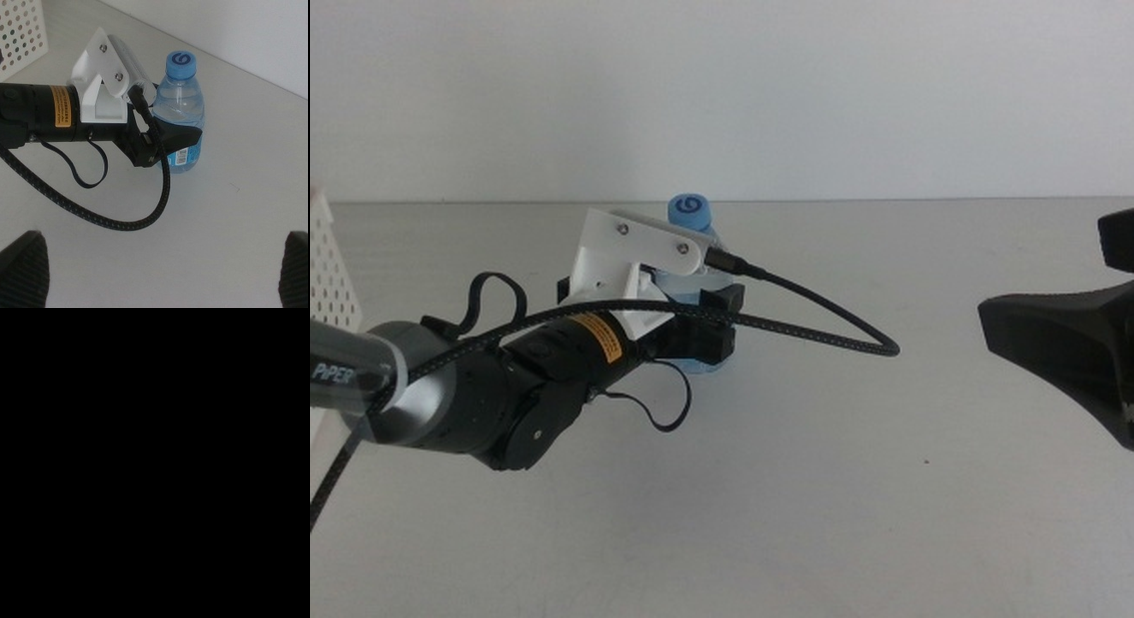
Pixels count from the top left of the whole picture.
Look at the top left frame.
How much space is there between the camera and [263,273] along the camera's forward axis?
0.43 metres

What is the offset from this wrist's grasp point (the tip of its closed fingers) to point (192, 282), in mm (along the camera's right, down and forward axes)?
(38, 109, 307)

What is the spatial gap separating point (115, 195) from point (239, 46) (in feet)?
1.06

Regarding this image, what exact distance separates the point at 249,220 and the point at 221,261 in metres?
0.07

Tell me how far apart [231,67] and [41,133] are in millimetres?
410

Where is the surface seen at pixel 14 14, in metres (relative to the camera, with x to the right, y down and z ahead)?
(-0.209, -0.208, 0.577)

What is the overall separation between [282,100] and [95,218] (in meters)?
0.41

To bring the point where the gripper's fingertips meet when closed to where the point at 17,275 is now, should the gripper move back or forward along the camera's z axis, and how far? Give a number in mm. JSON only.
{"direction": "back", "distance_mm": 25}

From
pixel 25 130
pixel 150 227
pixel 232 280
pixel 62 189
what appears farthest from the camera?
pixel 62 189

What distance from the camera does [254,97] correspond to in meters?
0.62

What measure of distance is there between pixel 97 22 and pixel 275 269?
1.823ft

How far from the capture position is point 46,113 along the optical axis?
1.160 ft

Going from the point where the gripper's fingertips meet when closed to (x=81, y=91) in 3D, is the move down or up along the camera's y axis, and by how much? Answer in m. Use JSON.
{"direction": "up", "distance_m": 0.090}

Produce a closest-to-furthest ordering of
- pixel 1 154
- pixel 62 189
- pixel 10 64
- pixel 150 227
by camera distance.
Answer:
1. pixel 1 154
2. pixel 150 227
3. pixel 62 189
4. pixel 10 64

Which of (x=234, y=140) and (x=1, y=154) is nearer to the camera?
(x=1, y=154)

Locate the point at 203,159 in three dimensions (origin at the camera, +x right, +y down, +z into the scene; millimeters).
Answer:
(69, 8, 537)

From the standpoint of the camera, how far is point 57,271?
0.43 meters

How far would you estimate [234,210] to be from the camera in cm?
48.5

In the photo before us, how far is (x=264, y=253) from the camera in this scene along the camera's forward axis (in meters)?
0.45

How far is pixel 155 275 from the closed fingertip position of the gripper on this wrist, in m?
0.33

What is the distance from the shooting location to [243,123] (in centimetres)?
58.1

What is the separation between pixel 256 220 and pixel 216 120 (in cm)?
17.3

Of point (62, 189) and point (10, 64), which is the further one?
point (10, 64)

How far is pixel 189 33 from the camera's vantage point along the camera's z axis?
68.0 cm

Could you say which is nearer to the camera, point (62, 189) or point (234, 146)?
point (62, 189)

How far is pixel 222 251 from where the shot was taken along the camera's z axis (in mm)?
449

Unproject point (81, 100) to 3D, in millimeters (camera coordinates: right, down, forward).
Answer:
(-67, -50, 357)
